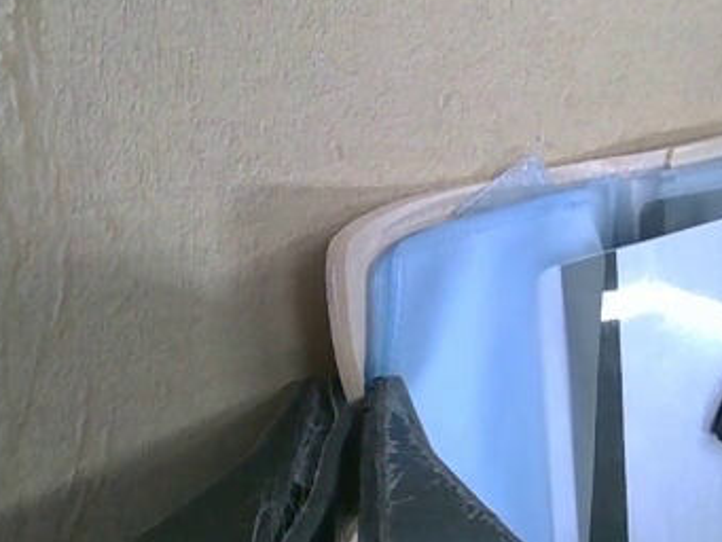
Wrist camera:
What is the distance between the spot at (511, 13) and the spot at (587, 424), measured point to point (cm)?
8
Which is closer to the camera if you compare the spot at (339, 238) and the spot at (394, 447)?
spot at (394, 447)
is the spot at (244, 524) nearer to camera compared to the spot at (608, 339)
Yes.
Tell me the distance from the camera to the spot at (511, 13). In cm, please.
16
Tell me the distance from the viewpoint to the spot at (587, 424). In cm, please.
18
